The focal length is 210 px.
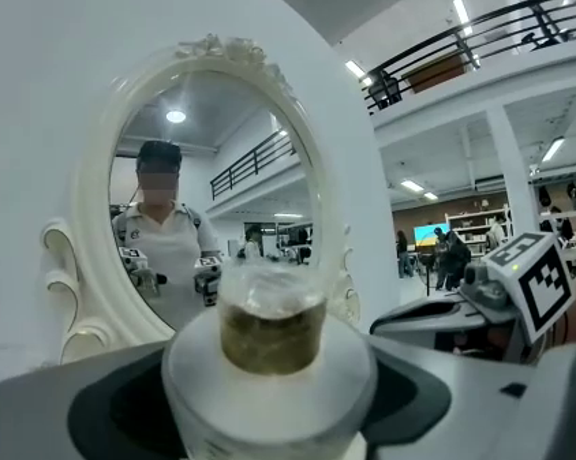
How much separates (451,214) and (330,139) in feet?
19.18

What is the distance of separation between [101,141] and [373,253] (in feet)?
2.54

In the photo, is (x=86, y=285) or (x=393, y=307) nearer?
(x=86, y=285)

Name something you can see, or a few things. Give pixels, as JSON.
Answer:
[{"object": "container", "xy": [264, 343]}]

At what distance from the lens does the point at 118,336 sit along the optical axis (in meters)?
0.18

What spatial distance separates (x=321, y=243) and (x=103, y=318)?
0.46 m

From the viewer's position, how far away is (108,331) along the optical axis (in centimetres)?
17.7

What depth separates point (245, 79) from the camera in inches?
15.88

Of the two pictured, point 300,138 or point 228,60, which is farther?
point 300,138

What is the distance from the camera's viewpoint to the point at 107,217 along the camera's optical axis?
202mm

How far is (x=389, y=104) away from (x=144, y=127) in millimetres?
3270

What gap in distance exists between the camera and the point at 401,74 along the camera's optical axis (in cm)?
254.2

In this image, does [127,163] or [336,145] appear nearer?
[127,163]

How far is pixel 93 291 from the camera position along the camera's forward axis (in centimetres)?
17.2

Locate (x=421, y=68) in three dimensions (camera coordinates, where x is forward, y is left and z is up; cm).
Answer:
(214.2, -183.1, 212.4)

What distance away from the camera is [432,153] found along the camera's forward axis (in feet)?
9.64

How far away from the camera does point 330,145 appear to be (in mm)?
595

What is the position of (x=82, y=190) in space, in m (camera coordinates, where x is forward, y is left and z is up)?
(0.176, 0.246, 0.051)
